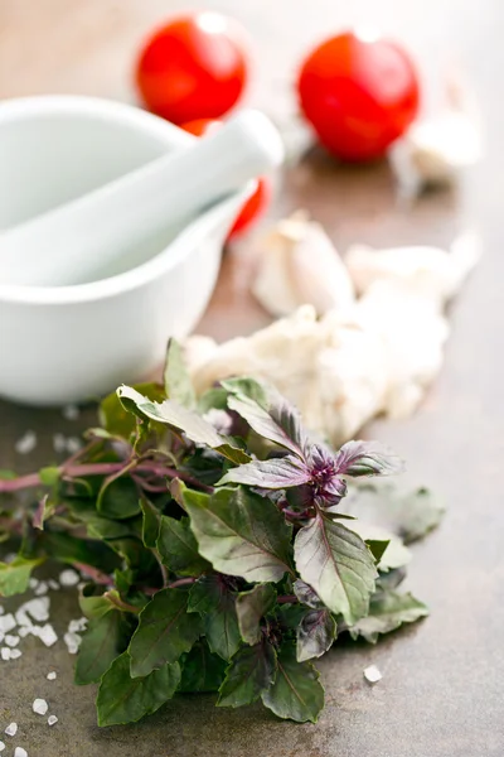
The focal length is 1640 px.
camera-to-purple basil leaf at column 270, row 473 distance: 14.4 inches
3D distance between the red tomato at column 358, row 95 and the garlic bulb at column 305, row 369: 4.6 inches
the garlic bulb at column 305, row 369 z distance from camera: 17.2 inches
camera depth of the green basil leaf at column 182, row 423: 14.6 inches
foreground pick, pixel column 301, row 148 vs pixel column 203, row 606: pixel column 203, row 606
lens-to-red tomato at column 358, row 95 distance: 20.2 inches
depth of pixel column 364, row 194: 20.6 inches
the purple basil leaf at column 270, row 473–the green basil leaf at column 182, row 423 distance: 0.9 inches
